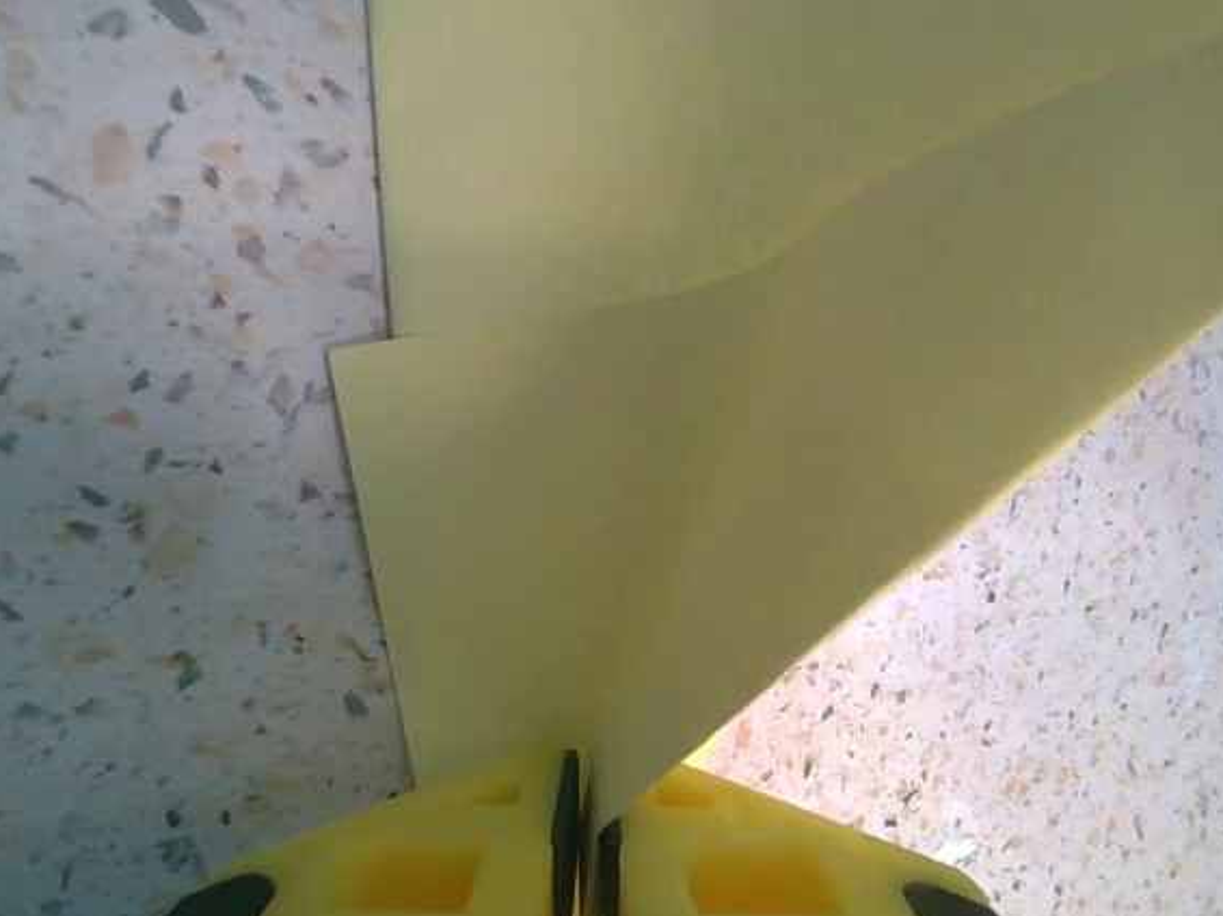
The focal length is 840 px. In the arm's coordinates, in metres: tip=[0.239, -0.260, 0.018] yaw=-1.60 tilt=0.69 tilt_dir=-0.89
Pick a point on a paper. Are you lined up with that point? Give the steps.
Paper: at (627, 504)
Spot straight below the gripper: (588, 789)
Error right in the picture ≈ 0.011 m
Error up in the picture ≈ 0.031 m
Picture right, in the arm's axes = (cos(yaw), sin(yaw)) = (cos(-1.60), sin(-1.60)) = (-0.029, -1.000)
Picture up, in the arm's axes = (-sin(yaw), cos(yaw)) = (1.000, -0.029)
Move = error right * picture right + error up * picture up = 0.011 * (-0.029, -1.000) + 0.031 * (1.000, -0.029) = (0.031, -0.012) m
Target = tip + move = (0.239, -0.260) + (0.031, -0.012) = (0.270, -0.272) m
Length of the move = sqrt(0.031^2 + (-0.012)^2) = 0.033 m
Lined up (within 0.02 m)? 0.033 >= 0.02, so no
